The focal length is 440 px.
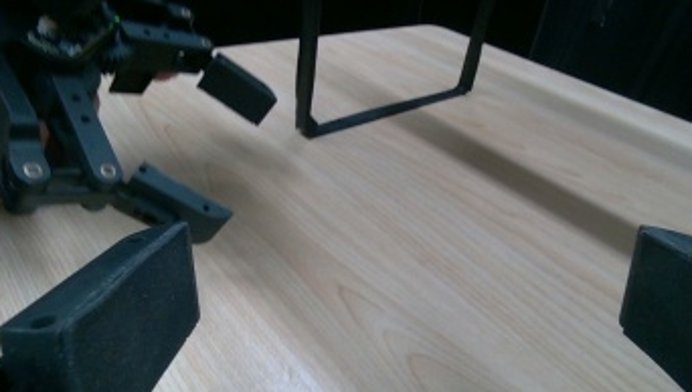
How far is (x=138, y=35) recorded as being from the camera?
0.210 m

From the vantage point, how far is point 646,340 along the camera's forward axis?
83 millimetres

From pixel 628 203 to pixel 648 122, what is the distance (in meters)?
0.186

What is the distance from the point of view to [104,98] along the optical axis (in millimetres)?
338

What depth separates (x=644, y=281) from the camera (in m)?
0.083

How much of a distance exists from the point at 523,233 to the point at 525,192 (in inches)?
1.85

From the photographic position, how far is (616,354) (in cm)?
19.0

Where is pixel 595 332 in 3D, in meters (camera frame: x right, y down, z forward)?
(0.118, 0.065, 0.200)

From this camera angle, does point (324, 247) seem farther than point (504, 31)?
No

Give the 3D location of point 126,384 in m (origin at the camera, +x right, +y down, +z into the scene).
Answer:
(-0.034, 0.029, 0.069)

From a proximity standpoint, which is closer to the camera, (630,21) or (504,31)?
(504,31)

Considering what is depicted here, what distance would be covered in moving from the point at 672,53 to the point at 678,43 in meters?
0.040

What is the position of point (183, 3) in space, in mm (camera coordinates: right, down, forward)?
(-378, -450, 1050)

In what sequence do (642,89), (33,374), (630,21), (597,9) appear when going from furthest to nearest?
(642,89) → (630,21) → (597,9) → (33,374)

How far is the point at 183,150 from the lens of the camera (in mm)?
295

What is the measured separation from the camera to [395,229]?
0.815 ft

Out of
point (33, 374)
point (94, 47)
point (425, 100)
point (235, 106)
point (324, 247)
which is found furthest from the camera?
point (425, 100)

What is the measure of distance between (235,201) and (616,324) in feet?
0.687

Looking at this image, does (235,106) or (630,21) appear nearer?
(235,106)

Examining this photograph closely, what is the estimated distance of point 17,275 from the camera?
198 millimetres

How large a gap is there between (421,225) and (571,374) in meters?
0.108

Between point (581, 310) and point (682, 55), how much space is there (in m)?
1.957

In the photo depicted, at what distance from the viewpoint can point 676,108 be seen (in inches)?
66.98
